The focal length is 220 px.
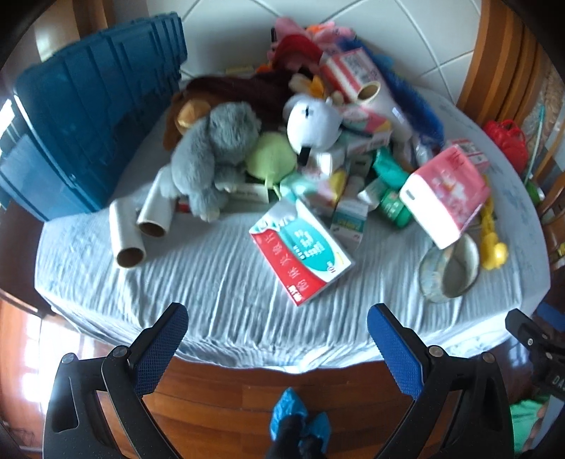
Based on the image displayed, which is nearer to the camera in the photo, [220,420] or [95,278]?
[95,278]

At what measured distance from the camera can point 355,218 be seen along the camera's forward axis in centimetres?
23.0

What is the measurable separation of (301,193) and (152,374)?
0.23 metres

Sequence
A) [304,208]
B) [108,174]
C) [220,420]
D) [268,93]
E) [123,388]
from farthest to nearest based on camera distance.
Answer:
[220,420], [108,174], [268,93], [304,208], [123,388]

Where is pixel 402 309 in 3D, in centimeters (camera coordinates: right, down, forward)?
(13.8, 7.6, 20.8)

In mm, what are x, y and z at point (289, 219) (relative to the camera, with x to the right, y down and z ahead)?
(11, -23, 226)

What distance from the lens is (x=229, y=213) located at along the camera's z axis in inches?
11.02

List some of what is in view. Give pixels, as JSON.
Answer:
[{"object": "blue crate", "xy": [95, 124]}]

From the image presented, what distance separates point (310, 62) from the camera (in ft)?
0.96

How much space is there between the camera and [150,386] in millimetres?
63

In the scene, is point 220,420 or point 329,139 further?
point 220,420

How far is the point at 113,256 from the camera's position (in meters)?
0.26

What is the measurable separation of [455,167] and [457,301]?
0.17 metres

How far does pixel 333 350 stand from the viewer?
212 millimetres

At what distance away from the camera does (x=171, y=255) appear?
0.836ft

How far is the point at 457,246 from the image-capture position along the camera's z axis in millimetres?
226

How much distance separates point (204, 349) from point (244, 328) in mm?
91

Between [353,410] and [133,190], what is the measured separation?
3.547ft
